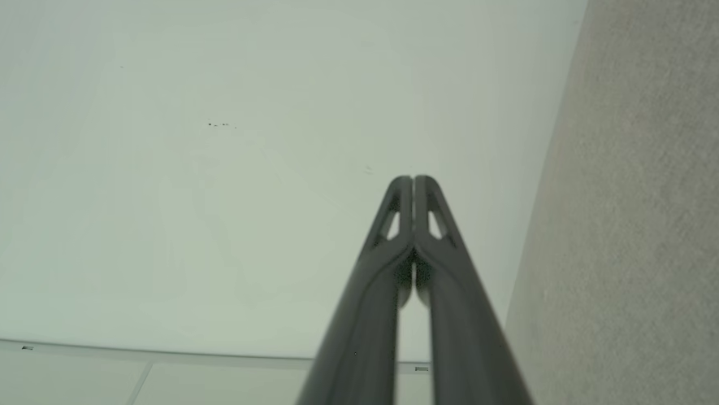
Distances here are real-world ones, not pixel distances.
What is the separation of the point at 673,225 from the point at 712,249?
2.8 centimetres

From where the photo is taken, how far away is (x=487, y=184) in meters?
0.69

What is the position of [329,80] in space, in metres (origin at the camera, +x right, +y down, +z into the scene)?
(-0.046, -0.187, 0.605)

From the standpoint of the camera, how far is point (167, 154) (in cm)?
75.0

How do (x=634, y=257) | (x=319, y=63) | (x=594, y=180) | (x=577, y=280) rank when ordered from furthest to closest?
(x=319, y=63)
(x=577, y=280)
(x=594, y=180)
(x=634, y=257)

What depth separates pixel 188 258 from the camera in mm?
938

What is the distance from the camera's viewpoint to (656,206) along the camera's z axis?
204mm

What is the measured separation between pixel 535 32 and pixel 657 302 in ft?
1.39

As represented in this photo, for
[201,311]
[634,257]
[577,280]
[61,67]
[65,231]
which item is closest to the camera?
[634,257]

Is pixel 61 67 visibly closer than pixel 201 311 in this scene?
Yes

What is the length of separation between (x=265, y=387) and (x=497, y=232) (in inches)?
23.56

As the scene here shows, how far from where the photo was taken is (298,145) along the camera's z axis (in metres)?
0.69

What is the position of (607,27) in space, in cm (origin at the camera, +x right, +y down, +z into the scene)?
(18.0, -12.7, 25.7)

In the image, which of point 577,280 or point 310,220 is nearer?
point 577,280

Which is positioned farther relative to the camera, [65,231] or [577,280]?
[65,231]

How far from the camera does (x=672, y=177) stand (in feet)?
0.62

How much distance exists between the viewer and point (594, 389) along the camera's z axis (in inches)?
11.38

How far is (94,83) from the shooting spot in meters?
0.67

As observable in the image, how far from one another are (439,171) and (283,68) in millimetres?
303

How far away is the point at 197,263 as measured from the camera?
0.94 metres

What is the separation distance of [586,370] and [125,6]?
0.71 m

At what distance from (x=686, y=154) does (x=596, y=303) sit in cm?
14.5

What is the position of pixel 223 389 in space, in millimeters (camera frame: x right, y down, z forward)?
(-290, 398, 924)
